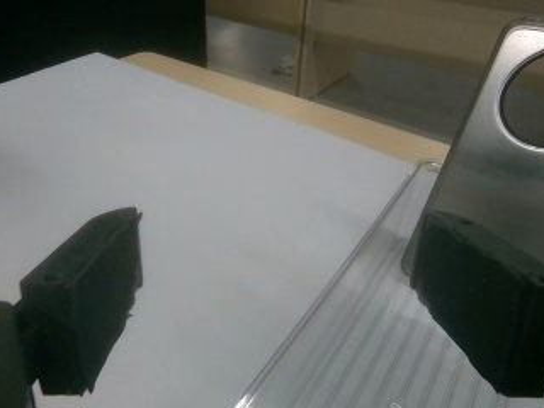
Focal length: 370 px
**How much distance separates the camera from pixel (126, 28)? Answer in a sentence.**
Seen from the camera, pixel (126, 28) lies at a depth of 1.181 metres.

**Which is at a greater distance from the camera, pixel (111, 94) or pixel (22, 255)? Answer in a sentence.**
Between pixel (111, 94) and pixel (22, 255), the object deeper in the scene is pixel (111, 94).

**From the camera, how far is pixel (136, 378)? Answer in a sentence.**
Judging by eye, pixel (136, 378) is 0.206 metres from the camera.

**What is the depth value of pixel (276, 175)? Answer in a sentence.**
Measured from the camera, pixel (276, 175) is 0.355 metres away.

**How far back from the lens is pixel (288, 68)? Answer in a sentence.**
The distance from the camera to pixel (288, 68) is 2.259 metres.

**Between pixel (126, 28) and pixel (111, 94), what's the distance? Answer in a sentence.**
Taking depth into account, pixel (126, 28) and pixel (111, 94) are 0.868 metres apart.

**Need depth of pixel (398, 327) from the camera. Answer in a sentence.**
The z-distance from the camera to pixel (398, 327) is 0.233 metres.

